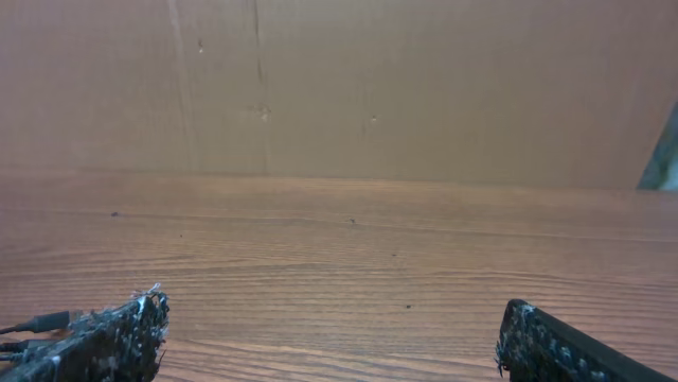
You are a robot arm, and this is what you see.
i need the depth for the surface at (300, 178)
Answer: Close to 0.632 m.
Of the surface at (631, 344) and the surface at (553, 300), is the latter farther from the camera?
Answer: yes
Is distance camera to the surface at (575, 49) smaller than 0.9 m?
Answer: yes
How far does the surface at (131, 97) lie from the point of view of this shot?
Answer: Its depth is about 0.611 m.
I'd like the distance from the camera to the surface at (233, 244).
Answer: 0.443 m, roughly.
